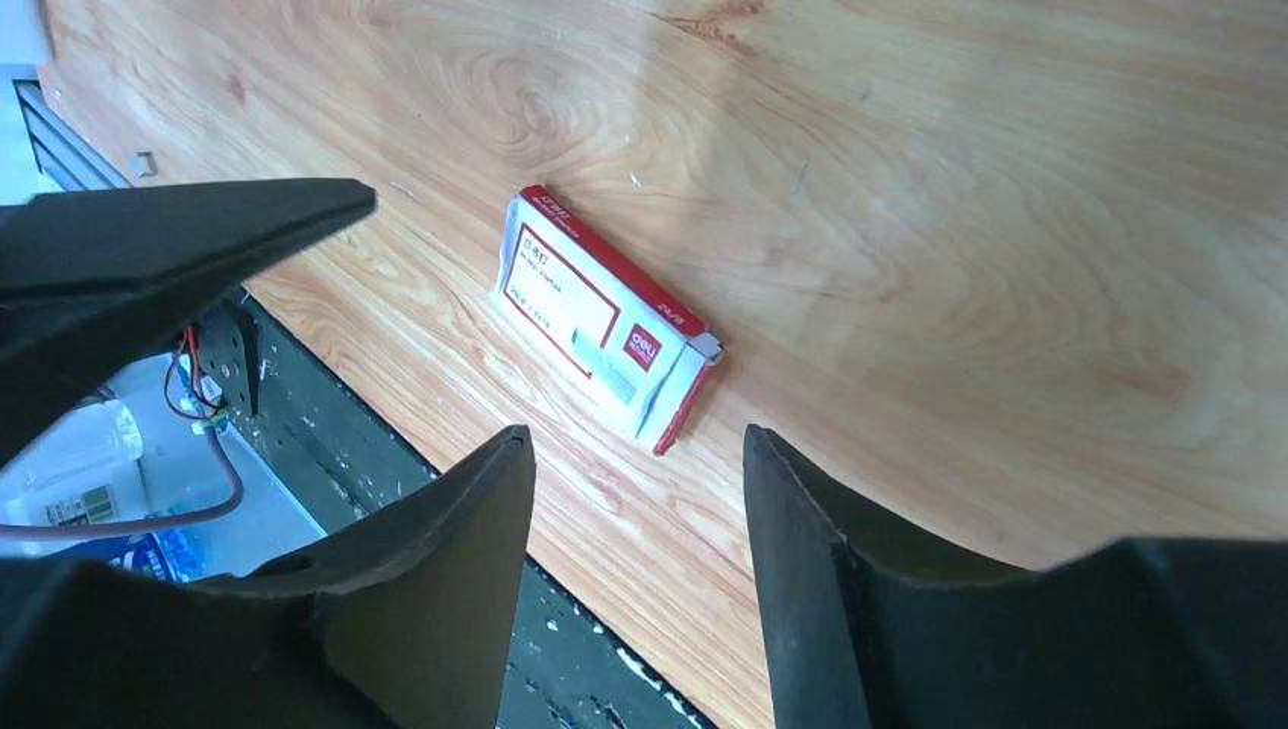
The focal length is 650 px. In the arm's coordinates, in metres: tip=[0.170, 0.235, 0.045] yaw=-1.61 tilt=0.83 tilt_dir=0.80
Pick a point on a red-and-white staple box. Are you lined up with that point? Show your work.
Red-and-white staple box: pixel (605, 316)
Going straight down, the gripper lands at: (710, 394)
Gap right in the image ≈ -0.030 m
Gap up in the image ≈ 0.018 m
Image right, in the arm's axes = (cos(yaw), sin(yaw)) = (cos(-1.61), sin(-1.61)) = (-0.039, -0.999)
Image up, in the arm's axes = (-sin(yaw), cos(yaw)) = (0.999, -0.039)
Move = gap right × image right + gap up × image up = -0.030 × (-0.039, -0.999) + 0.018 × (0.999, -0.039) = (0.019, 0.029) m
Target = tip + move = (0.170, 0.235) + (0.019, 0.029) = (0.189, 0.264) m
Distance to move = √(0.019² + 0.029²) = 0.035 m
Lined up (within 0.02 m)? 0.035 ≥ 0.02, so no
